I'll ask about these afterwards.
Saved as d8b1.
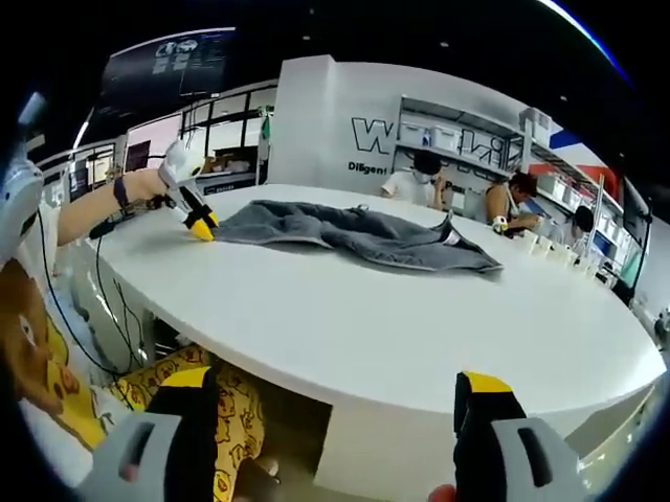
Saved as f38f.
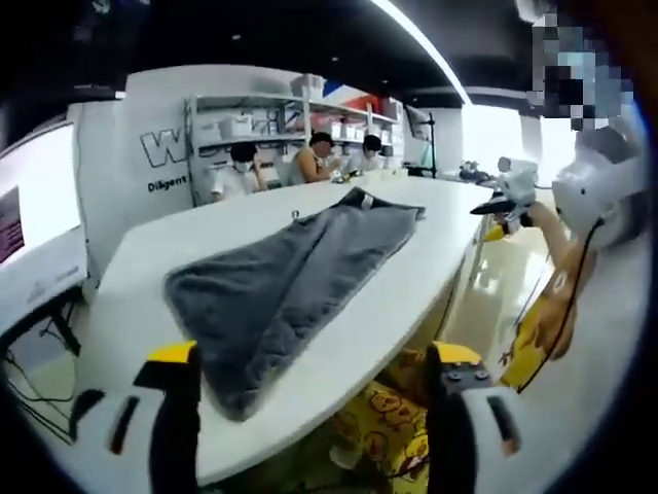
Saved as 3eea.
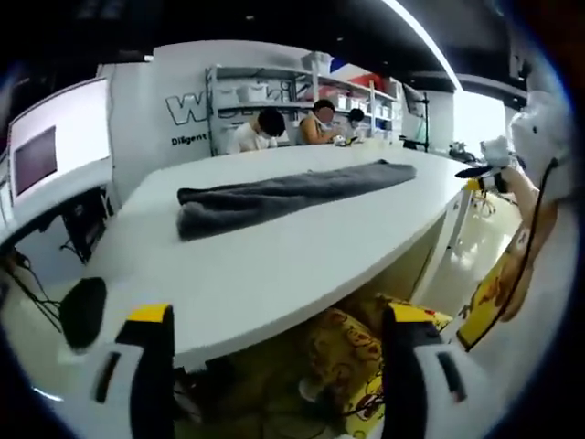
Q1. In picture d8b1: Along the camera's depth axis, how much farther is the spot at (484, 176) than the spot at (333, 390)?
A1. 6.8 feet

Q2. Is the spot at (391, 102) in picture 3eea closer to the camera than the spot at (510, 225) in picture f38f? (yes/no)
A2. No

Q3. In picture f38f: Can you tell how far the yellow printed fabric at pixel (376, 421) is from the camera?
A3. 1.0 feet

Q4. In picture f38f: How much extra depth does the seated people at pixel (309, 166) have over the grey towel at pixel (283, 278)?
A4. 6.9 feet

